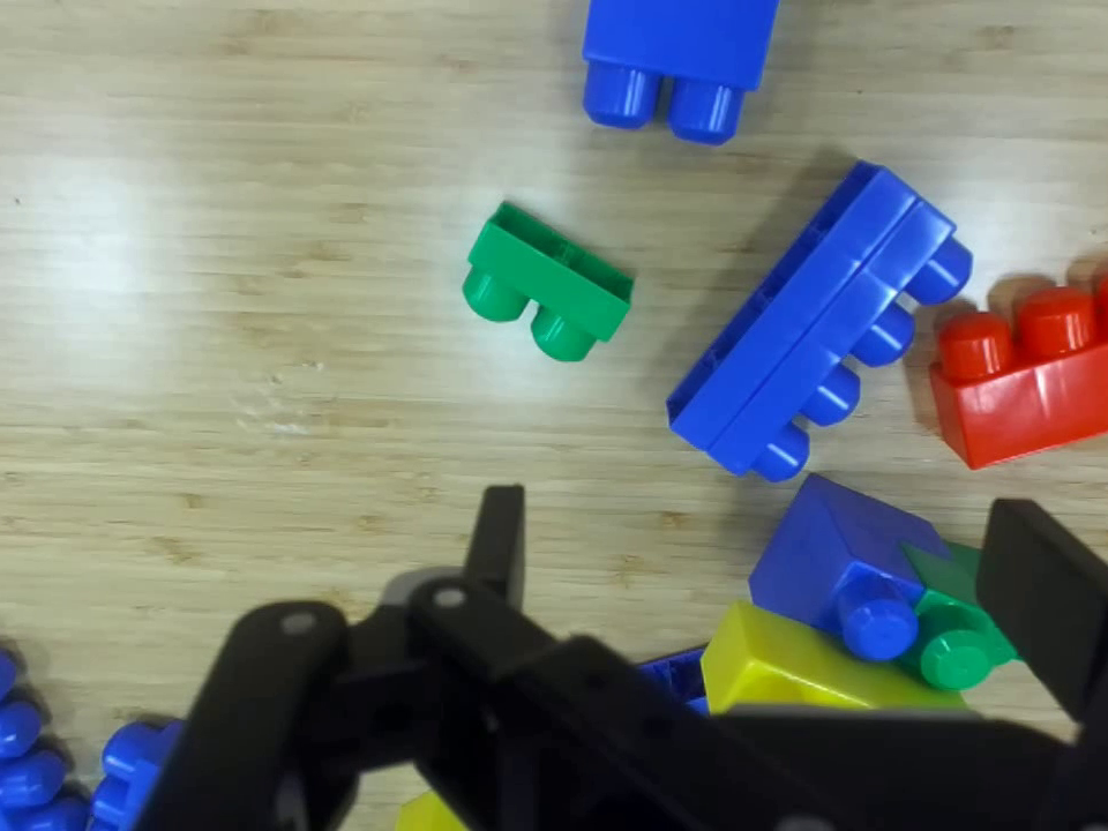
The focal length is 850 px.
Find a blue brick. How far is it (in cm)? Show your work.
Position in the image: (696, 42)
Edges: (588, 72), (762, 72)
Span in the image = 762 - 588 = 174 px
True span ≈ 6.1 cm
Depth = focal length · true span / span in the image = 850 · 6.1 / 174 = 29.8 cm
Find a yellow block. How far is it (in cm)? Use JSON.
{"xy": [773, 661], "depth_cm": 28.7}
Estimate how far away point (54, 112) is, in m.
0.332
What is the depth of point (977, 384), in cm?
33.3
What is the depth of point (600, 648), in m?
0.097
